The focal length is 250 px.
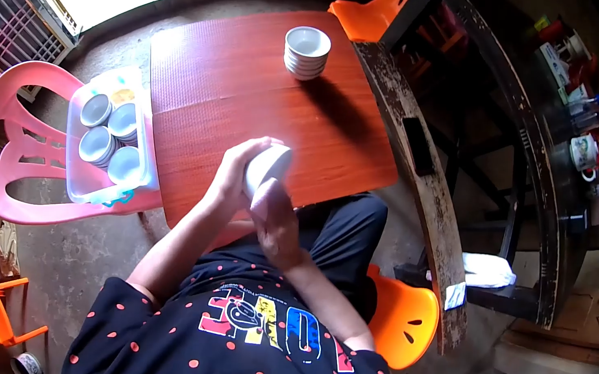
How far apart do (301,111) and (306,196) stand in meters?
0.21

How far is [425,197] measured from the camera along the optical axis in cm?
67.8

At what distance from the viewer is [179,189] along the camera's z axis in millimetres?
503

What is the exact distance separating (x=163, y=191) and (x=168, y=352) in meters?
0.40

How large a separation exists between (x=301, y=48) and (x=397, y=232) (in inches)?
40.16

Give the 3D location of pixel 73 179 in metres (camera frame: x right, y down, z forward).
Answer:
(-0.528, -0.026, 0.412)

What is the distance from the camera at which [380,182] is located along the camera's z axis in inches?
24.07

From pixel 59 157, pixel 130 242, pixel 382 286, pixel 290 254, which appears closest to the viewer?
pixel 290 254

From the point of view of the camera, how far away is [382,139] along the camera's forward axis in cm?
63.4

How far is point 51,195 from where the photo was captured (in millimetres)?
849

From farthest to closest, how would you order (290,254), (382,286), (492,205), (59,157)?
1. (492,205)
2. (382,286)
3. (59,157)
4. (290,254)

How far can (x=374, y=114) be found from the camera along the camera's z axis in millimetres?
640

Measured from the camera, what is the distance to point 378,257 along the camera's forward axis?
3.997 ft

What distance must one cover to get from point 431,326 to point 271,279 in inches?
22.94

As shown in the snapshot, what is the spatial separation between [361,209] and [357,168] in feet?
0.32

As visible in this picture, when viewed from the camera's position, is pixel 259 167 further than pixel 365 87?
No

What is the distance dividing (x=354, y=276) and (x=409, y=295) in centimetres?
38.0

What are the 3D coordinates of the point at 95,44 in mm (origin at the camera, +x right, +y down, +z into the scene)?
(-1269, -965, 1009)

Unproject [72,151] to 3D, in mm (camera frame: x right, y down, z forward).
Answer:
(-549, -96, 422)

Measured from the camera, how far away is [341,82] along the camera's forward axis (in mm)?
625

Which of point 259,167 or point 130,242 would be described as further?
point 130,242

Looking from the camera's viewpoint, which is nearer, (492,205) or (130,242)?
(130,242)

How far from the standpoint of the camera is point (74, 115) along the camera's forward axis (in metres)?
0.43
